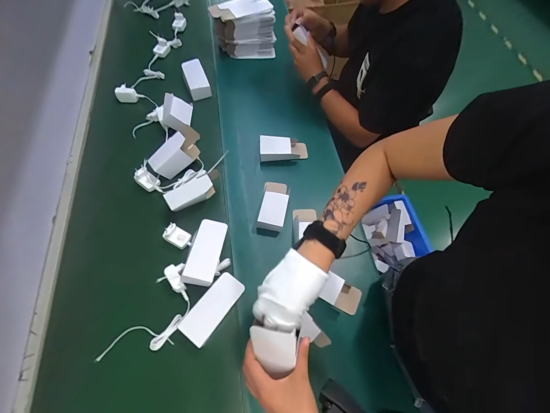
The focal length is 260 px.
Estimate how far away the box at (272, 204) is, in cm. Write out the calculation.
Opposite edges: (278, 183), (269, 230)
Real size ~ 12.8 cm
Apparent size = sqrt((278 - 269)**2 + (230 - 183)**2) = 48 px
Depth = focal length * real size / apparent size = 260 * 12.8 / 48 = 69.3 cm
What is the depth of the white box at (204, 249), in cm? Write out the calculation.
Opposite edges: (215, 221), (195, 284)
Real size ~ 15.8 cm
Apparent size = sqrt((215 - 195)**2 + (284 - 221)**2) = 66 px
Depth = focal length * real size / apparent size = 260 * 15.8 / 66 = 62.2 cm
